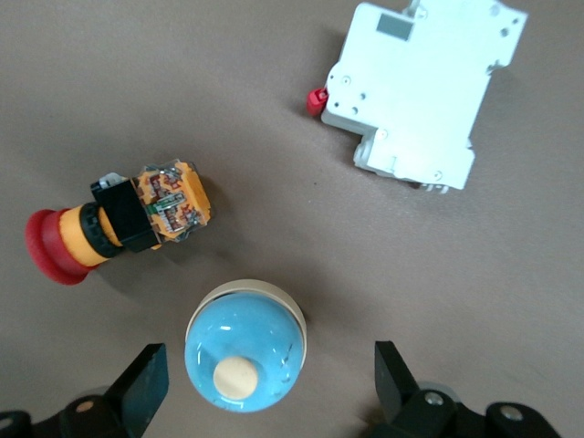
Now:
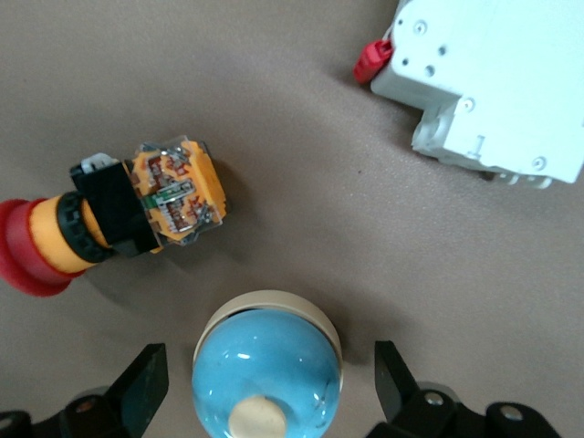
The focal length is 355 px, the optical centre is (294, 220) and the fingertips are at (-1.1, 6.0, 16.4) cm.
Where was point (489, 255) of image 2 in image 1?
[420, 247]
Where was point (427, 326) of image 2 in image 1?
[373, 305]
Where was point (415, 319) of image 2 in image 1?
[364, 300]
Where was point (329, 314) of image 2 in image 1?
[295, 297]
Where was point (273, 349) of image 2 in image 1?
[248, 323]
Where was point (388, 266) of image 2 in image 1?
[341, 258]
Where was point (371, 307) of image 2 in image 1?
[329, 290]
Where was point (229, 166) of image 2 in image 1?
[212, 181]
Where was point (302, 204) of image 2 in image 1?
[271, 210]
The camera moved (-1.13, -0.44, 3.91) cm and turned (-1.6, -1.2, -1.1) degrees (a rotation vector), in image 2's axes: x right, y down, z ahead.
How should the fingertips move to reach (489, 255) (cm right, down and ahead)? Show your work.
In image 1: (420, 247)
Lens distortion: small
Without the rotation = (420, 247) rotated by (1.6, 1.2, 1.1) degrees = (428, 240)
Disparity in x = 428 - 489 = -61 px
Pixels from centre = 428 - 294 = 134 px
Depth = (focal length × move right - pixels from centre × move ahead) / disparity = (355 × (-1.13) - 134 × 3.91) / (-61) = (-401.15 - 523.94) / (-61) = -925.09 / (-61) = 15.2 cm
Right of the camera ≈ 8.5 cm
Down from the camera ≈ 1.5 cm
Offset = (right, down, depth) - fingertips = (8.5, 1.5, 15.2) - (-1.1, 6.0, 16.4) = (9.6, -4.5, -1.2) cm
Between the fingers? no
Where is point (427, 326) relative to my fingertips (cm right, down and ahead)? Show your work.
In image 1: (373, 305)
Lens distortion: small
Without the rotation = (373, 305) rotated by (1.6, 1.2, 1.1) degrees = (379, 297)
Disparity in x = 379 - 427 = -48 px
Pixels from centre = 379 - 294 = 85 px
Depth = (focal length × move right - pixels from centre × move ahead) / disparity = (355 × (-1.13) - 85 × 3.91) / (-48) = (-401.15 - 332.35) / (-48) = -733.5 / (-48) = 15.3 cm
Right of the camera = (x - centre x) × depth / focal length = (427 - 294) × 15.3 / 355 = 5.7 cm
Down from the camera = (y - centre y) × depth / focal length = (326 - 220) × 15.3 / 355 = 4.6 cm
Offset = (right, down, depth) - fingertips = (5.7, 4.6, 15.3) - (-1.1, 6.0, 16.4) = (6.8, -1.4, -1.1) cm
Between the fingers? no
